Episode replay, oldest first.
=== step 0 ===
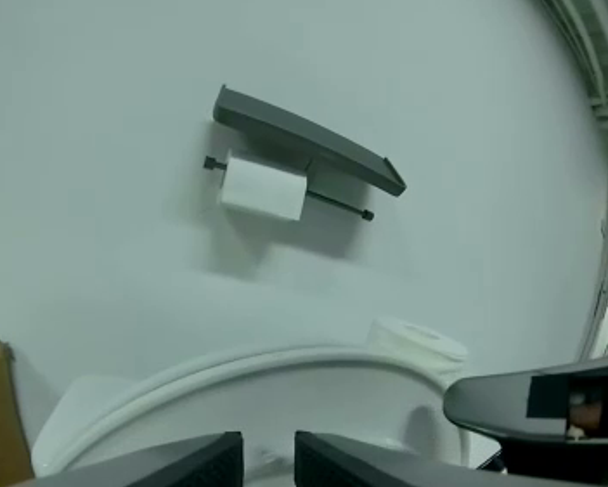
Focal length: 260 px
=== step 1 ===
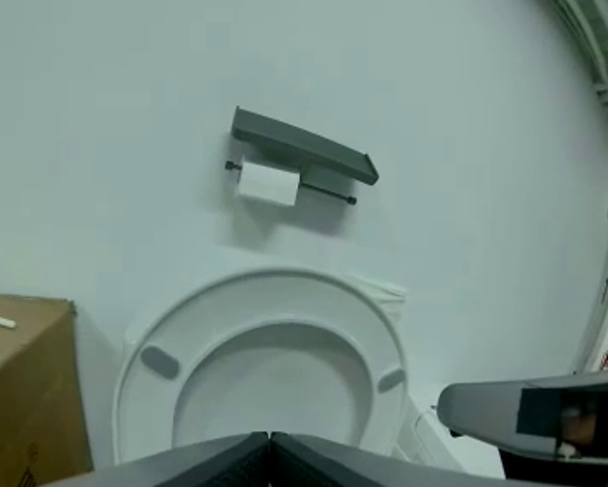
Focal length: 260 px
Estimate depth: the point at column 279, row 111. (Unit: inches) 20.7 inches, roughly.
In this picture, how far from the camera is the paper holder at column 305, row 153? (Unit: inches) Roughly 18.4 inches.
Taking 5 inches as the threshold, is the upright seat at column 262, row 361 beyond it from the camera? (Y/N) Y.
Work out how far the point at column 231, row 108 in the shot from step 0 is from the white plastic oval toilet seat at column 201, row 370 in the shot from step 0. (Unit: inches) That's roughly 11.3 inches.
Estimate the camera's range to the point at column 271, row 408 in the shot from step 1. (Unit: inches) Estimated at 10.1 inches.
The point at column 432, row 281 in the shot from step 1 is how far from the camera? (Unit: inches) The point at column 432, row 281 in the shot from step 1 sits about 28.8 inches away.
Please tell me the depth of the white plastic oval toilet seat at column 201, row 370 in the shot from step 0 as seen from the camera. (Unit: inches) About 4.2 inches from the camera.
